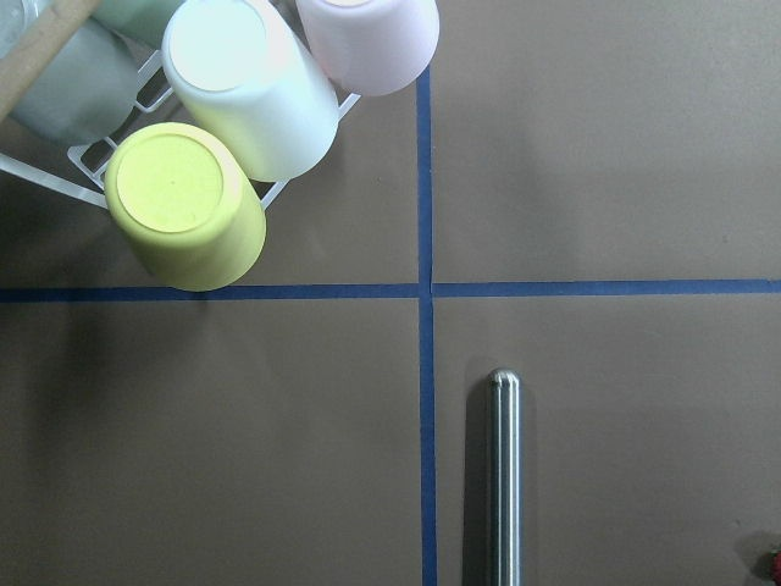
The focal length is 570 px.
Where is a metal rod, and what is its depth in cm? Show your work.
Location: (505, 488)
Endpoints: (488, 477), (521, 477)
Apparent size = 521 - 488 = 33 px
Actual size ≈ 2.1 cm
Distance = focal length × actual size / apparent size = 570 × 2.1 / 33 = 36.3 cm
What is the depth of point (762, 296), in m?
0.384
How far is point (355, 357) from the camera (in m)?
0.391
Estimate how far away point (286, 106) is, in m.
0.263
